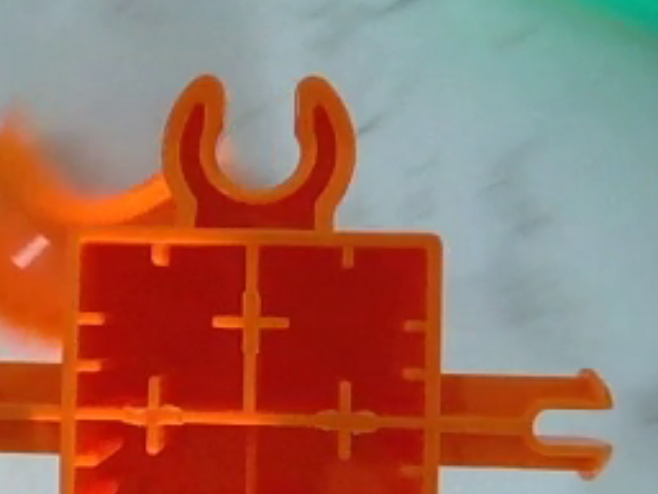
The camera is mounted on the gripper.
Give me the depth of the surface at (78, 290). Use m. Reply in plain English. Along the camera's viewing axis, the surface at (78, 290) is 0.082 metres out.
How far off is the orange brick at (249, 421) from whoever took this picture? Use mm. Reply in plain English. From where the picture was taken, the orange brick at (249, 421) is about 79 millimetres away.
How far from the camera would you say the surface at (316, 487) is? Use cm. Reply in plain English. The surface at (316, 487) appears at a camera distance of 8.1 centimetres.
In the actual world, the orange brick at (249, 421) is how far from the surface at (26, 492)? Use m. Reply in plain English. Taking depth into account, the orange brick at (249, 421) and the surface at (26, 492) are 0.140 metres apart.
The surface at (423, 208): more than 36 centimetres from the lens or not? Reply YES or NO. NO.
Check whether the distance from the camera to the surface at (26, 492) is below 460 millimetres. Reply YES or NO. YES.
